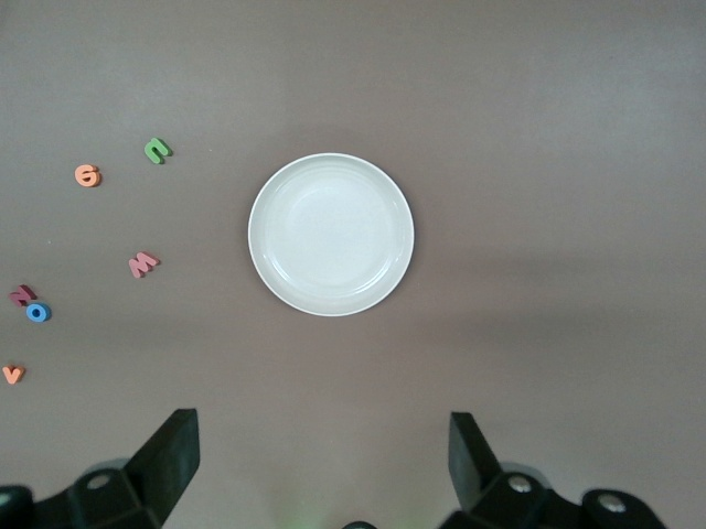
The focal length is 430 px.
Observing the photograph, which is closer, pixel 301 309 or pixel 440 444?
pixel 301 309

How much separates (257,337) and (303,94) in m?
0.313

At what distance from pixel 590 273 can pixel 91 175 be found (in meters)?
0.634

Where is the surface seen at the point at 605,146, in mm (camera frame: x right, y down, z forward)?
(301, -145, 511)

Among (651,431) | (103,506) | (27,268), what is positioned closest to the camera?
(103,506)

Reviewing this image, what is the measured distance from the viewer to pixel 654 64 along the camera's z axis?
0.490 meters

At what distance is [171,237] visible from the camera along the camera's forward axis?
536 millimetres

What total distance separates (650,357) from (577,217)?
0.742 ft

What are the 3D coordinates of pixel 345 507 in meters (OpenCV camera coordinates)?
(-0.015, 0.360, 0.632)

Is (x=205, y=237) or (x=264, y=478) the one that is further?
(x=264, y=478)

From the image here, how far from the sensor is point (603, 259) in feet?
1.781

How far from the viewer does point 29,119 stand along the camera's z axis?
19.74 inches

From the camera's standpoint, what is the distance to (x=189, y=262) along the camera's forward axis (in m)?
0.544

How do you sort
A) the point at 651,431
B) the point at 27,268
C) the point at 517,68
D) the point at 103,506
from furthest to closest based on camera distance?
1. the point at 651,431
2. the point at 27,268
3. the point at 517,68
4. the point at 103,506

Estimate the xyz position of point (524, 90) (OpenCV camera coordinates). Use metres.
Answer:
(0.197, -0.205, 0.496)

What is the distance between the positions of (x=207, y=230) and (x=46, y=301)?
0.786ft

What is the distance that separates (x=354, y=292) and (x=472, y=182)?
0.200 meters

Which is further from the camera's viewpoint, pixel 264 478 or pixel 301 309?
pixel 264 478

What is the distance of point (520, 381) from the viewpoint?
582 mm

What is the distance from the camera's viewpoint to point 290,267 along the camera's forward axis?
0.539 m

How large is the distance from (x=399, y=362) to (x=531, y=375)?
0.181 m

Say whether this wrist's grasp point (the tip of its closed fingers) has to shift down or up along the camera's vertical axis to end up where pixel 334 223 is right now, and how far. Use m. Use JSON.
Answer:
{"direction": "up", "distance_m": 0.113}

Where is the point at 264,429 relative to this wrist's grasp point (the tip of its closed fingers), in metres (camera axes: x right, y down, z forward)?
(-0.119, 0.171, 0.437)

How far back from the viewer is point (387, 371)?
0.580 meters

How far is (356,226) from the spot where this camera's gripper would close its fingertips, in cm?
38.1

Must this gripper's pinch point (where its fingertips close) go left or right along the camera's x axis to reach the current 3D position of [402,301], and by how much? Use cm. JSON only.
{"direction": "right", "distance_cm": 7.1}

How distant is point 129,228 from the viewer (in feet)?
1.750
